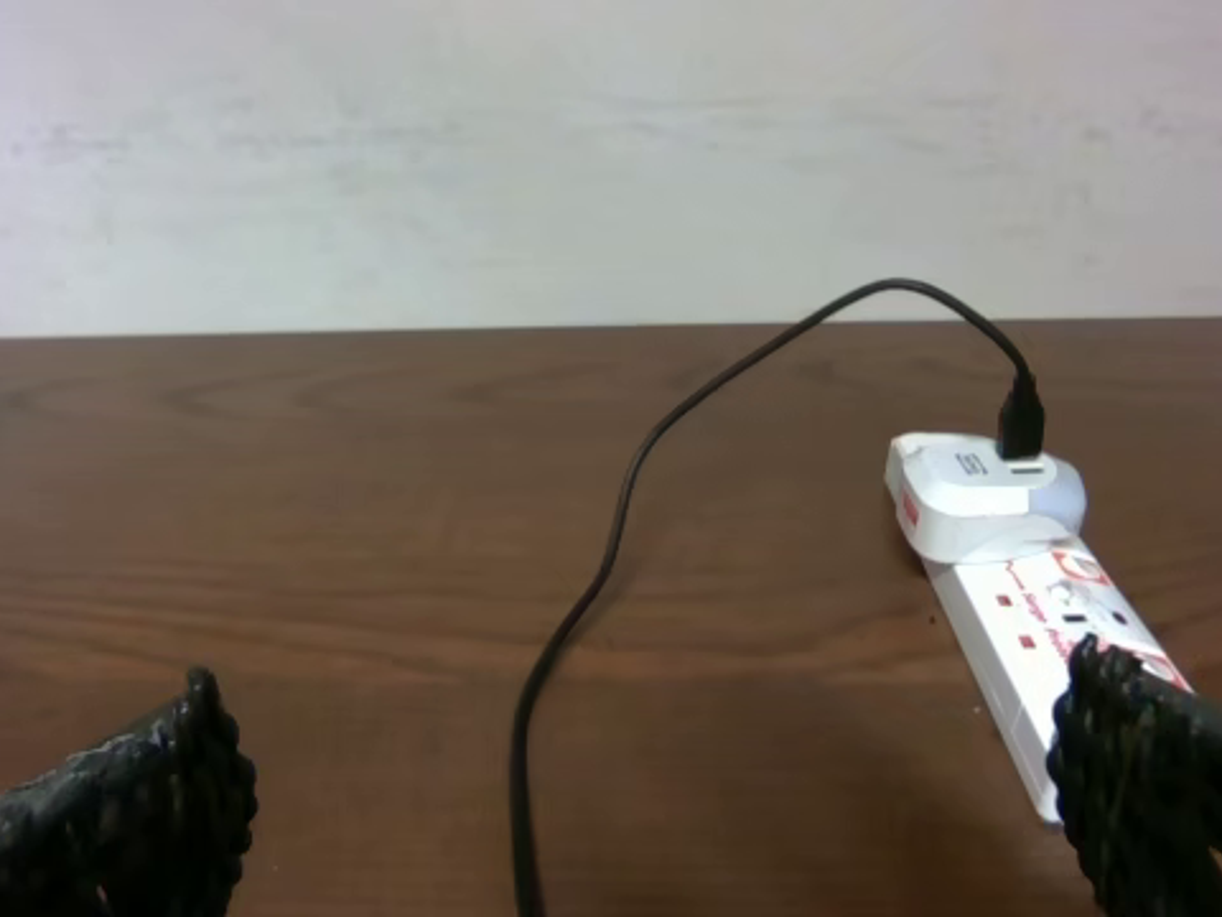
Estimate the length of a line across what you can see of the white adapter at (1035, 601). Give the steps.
Actual size ≈ 6.5 cm
Endpoints: (957, 639), (1100, 571)
Apparent size = √((1100 - 957)² + (639 - 571)²) = 158 px
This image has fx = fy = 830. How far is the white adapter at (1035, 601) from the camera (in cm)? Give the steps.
Distance from the camera = focal length · actual size / apparent size = 830 · 6.5 / 158 = 34.1 cm
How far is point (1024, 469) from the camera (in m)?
0.33
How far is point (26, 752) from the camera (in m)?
0.30
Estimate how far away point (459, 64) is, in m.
0.53
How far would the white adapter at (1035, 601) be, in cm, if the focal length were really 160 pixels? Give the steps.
Distance from the camera = focal length · actual size / apparent size = 160 · 6.5 / 158 = 6.6 cm
